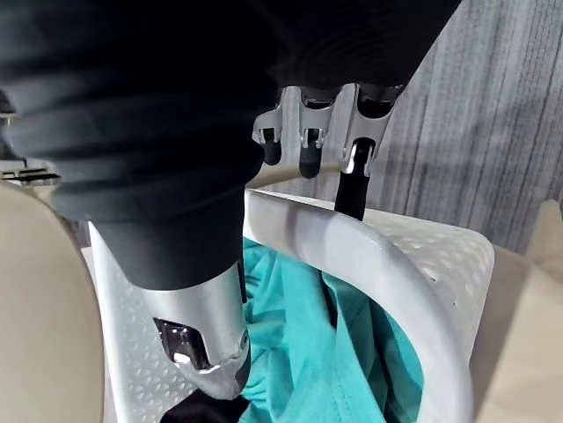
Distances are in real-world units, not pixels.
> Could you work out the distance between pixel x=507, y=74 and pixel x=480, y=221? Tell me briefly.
Pixel x=507, y=74 and pixel x=480, y=221 sit about 10.0 inches from each other.
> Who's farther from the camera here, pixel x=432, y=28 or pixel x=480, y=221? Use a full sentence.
Looking at pixel x=432, y=28 and pixel x=480, y=221, the one further back is pixel x=480, y=221.
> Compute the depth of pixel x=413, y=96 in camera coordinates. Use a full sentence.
The estimated depth of pixel x=413, y=96 from the camera is 21.7 inches.
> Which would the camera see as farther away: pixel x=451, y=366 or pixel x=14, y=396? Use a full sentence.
As for pixel x=451, y=366 and pixel x=14, y=396, the farther away is pixel x=14, y=396.
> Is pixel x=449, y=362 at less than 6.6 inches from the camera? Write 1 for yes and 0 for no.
1
